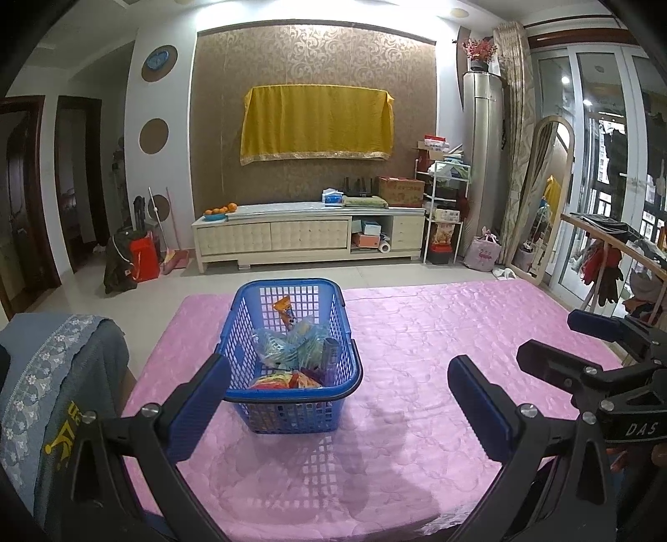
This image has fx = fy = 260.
Check which of the point at x=172, y=360 and the point at x=382, y=228 is farther from the camera. Tell me briefly.

It's the point at x=382, y=228.

Is the point at x=258, y=286 more in the foreground than the point at x=309, y=151?

yes

In this picture, how far from the camera is the point at x=544, y=298? Tell me briefly.

Looks like 0.66m.

distance from camera to the point at x=443, y=139? Tell me briefly.

Depth: 1.78m.

What distance separates the point at x=412, y=149 from the camera? Tell me briefly.

Roughly 1.91m from the viewpoint.

